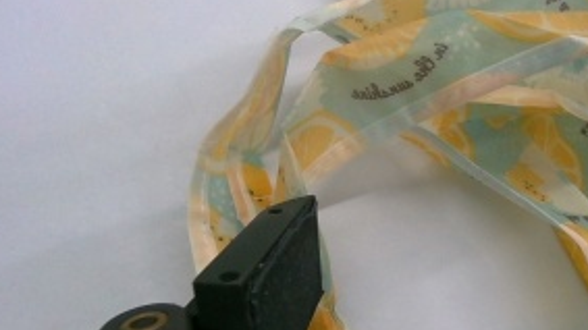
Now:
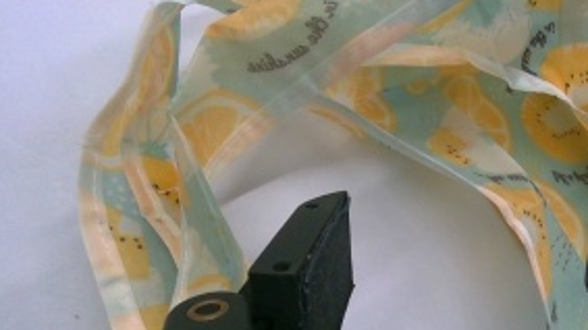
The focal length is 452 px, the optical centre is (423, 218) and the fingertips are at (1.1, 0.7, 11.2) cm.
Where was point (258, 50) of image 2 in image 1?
[365, 80]
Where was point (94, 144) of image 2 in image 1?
[207, 149]
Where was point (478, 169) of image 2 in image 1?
[555, 207]
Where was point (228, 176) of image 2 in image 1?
[317, 190]
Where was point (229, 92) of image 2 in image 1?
[331, 114]
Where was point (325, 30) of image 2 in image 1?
[431, 69]
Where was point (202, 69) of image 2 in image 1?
[313, 92]
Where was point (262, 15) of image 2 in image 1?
[375, 49]
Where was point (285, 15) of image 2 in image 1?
[397, 51]
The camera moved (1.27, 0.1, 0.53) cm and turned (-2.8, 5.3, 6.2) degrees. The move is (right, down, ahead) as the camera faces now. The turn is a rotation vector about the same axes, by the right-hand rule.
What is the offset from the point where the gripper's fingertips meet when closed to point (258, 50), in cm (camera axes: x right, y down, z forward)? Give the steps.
Match in image 1: (365, 80)
Lens distortion: small
Without the rotation = (365, 80) rotated by (2.8, -5.3, -6.2) degrees = (304, 62)
Parallax in x = 304 - 258 = 46 px
Pixels from centre = 304 - 423 = -119 px
Depth = (focal length × move right - pixels from centre × move ahead) / parallax = (452 × 1.27 - (-119) × 0.53) / 46 = (574.04 - (-63.07)) / 46 = 637.11 / 46 = 13.9 cm
Right of the camera = (x - centre x) × depth / focal length = (258 - 423) × 13.9 / 452 = -5.1 cm
Down from the camera = (y - centre y) × depth / focal length = (50 - 218) × 13.9 / 452 = -5.2 cm
Offset = (right, down, depth) - fingertips = (-5.1, -5.2, 13.9) - (1.1, 0.7, 11.2) = (-6.2, -5.9, 2.7) cm
Between the fingers? no
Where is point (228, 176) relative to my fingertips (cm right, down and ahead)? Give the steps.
Match in image 1: (317, 190)
Lens distortion: small
Without the rotation = (317, 190) rotated by (2.8, -5.3, -6.2) degrees = (268, 181)
Parallax in x = 268 - 228 = 40 px
Pixels from centre = 268 - 423 = -155 px
Depth = (focal length × move right - pixels from centre × move ahead) / parallax = (452 × 1.27 - (-155) × 0.53) / 40 = (574.04 - (-82.15)) / 40 = 656.19 / 40 = 16.4 cm
Right of the camera = (x - centre x) × depth / focal length = (228 - 423) × 16.4 / 452 = -7.1 cm
Down from the camera = (y - centre y) × depth / focal length = (176 - 218) × 16.4 / 452 = -1.5 cm
Offset = (right, down, depth) - fingertips = (-7.1, -1.5, 16.4) - (1.1, 0.7, 11.2) = (-8.2, -2.2, 5.2) cm
Between the fingers? no
